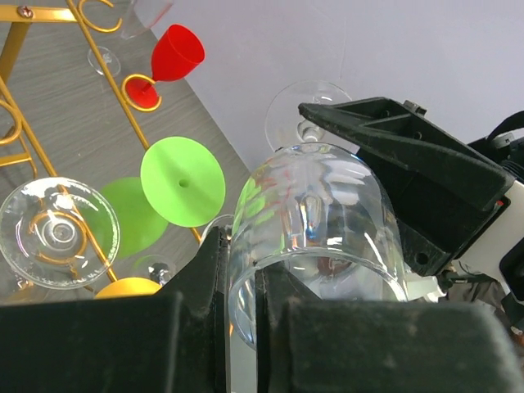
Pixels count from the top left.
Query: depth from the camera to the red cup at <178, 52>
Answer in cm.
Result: 62.5 cm.
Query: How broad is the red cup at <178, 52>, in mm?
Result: 74 mm.
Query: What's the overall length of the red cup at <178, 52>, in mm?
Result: 117 mm.
